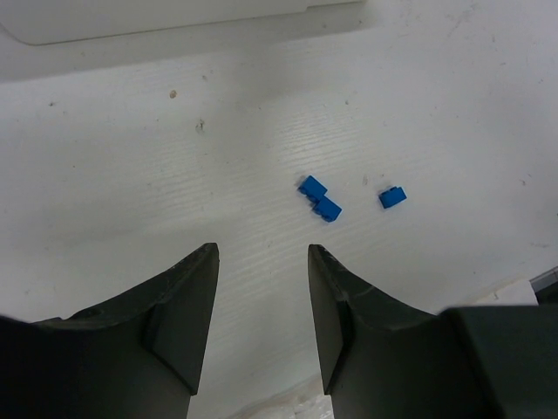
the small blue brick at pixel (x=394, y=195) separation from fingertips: 13 centimeters
